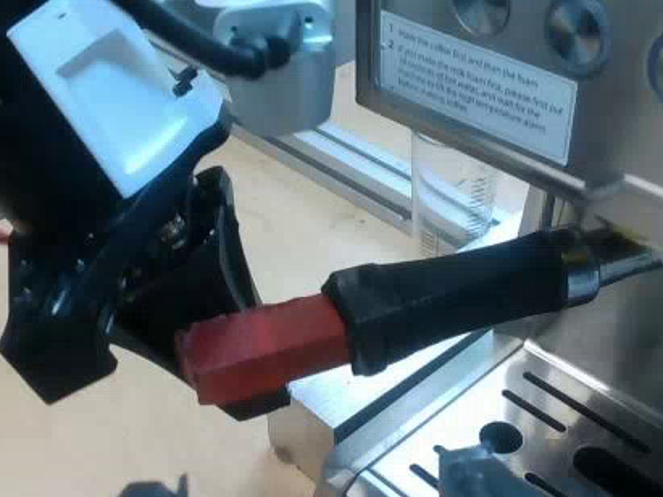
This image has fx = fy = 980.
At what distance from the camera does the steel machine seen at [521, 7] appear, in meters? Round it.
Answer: 0.26m.
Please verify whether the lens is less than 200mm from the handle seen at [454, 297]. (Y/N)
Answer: N.
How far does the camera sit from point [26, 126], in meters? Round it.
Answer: 0.25m.
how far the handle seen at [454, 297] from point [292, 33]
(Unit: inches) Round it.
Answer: 4in.
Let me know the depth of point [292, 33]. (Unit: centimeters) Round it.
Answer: 24cm.
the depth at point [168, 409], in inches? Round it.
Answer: 21in.
